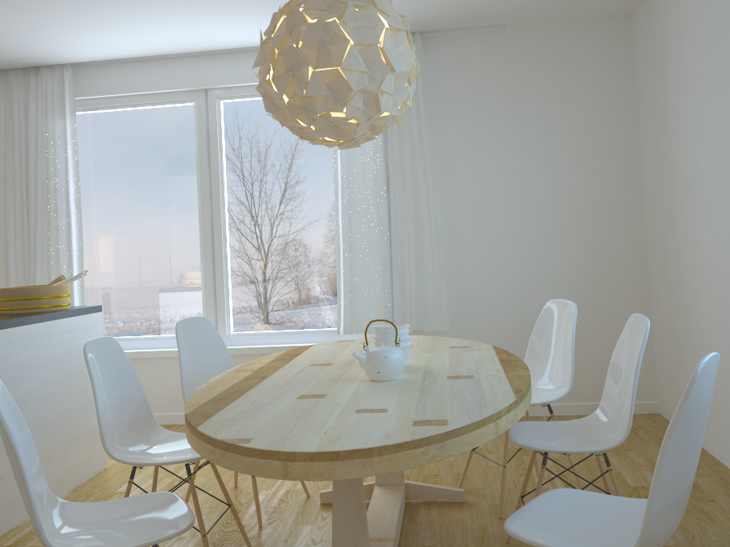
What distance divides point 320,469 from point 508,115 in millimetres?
3758

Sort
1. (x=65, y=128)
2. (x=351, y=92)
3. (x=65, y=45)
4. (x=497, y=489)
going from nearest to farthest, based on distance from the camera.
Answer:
(x=351, y=92), (x=497, y=489), (x=65, y=45), (x=65, y=128)

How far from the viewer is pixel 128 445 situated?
9.03 feet

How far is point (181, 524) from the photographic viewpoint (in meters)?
1.94

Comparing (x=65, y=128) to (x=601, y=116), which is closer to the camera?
(x=601, y=116)

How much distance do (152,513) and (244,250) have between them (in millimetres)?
3285

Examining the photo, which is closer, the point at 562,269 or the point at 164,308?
the point at 562,269

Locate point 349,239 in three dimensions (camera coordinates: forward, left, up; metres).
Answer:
(5.00, 0.11, 0.24)

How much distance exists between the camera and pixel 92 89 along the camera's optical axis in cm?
524

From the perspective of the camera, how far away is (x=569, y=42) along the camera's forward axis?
4.82 metres

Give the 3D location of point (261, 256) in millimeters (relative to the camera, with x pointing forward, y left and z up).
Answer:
(5224, 765, 125)

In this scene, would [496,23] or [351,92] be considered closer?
[351,92]

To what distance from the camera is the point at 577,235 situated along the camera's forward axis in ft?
16.0

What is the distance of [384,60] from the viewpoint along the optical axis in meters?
2.50

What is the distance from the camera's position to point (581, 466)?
3785mm

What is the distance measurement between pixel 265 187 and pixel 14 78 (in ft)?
6.86

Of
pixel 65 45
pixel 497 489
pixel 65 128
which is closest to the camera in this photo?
pixel 497 489

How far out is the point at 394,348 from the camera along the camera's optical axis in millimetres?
2505

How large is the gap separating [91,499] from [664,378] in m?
3.49

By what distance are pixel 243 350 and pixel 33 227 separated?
1.83 metres

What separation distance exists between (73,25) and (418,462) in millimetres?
3853

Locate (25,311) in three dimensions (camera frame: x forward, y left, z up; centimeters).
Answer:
(381, 183, -20)

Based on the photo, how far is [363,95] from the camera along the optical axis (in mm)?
2494
